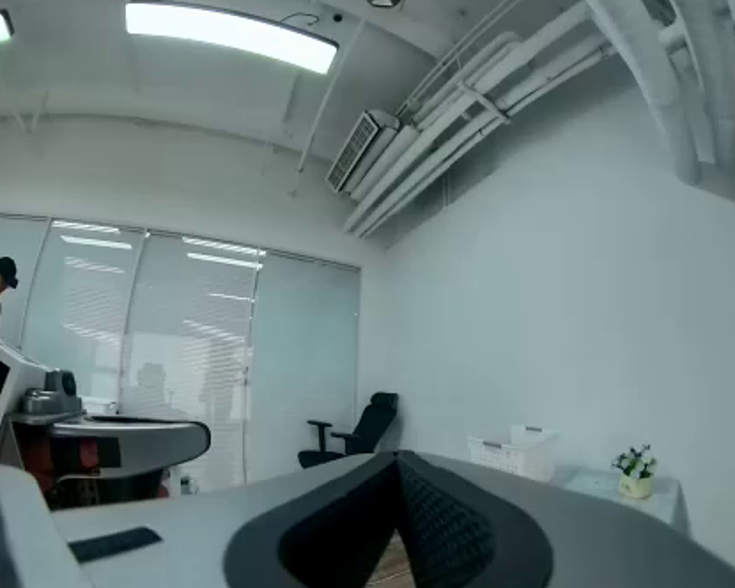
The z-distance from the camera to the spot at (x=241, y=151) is 2.80 m.
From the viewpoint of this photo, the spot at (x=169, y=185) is 2.39 m away.
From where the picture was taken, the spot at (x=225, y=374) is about 2.28 m away.
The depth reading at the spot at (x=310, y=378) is 2.59 m.
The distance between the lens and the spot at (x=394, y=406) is 2.44 m.
